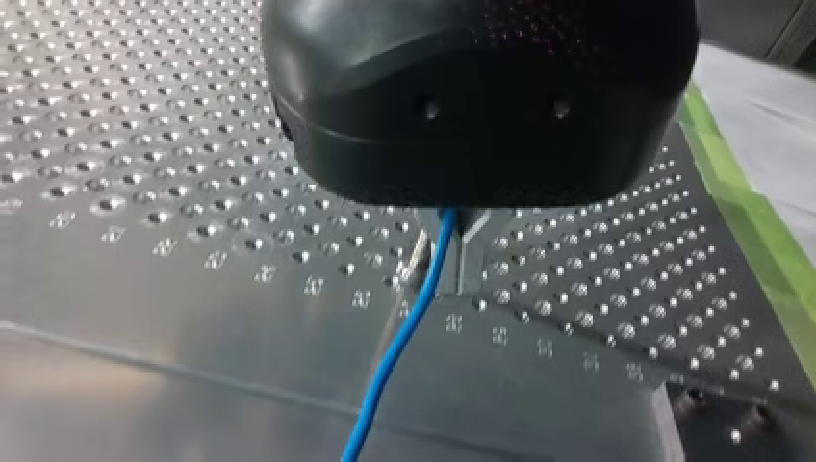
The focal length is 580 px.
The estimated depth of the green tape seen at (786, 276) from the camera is 34.4 centimeters.
